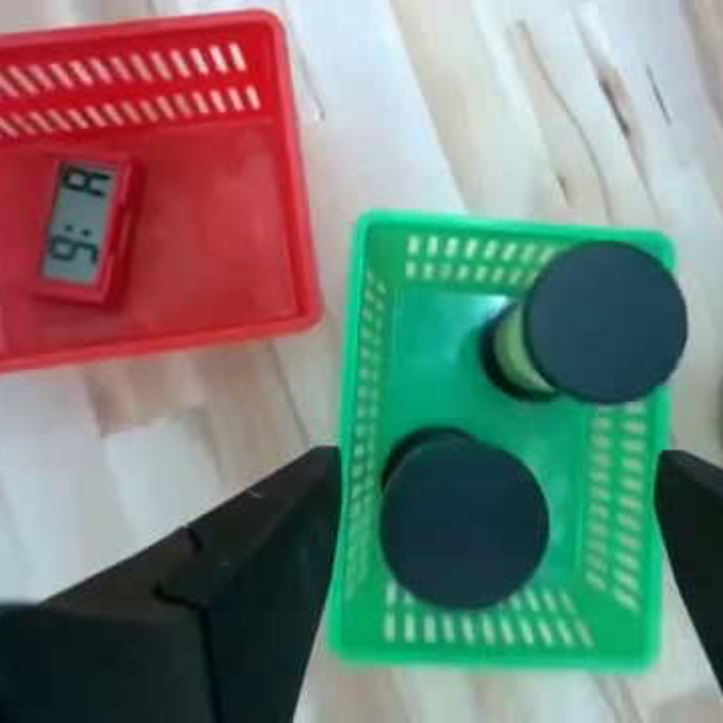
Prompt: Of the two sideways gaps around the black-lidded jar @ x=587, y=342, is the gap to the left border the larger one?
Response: yes

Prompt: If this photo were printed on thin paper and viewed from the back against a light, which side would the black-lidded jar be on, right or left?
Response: left

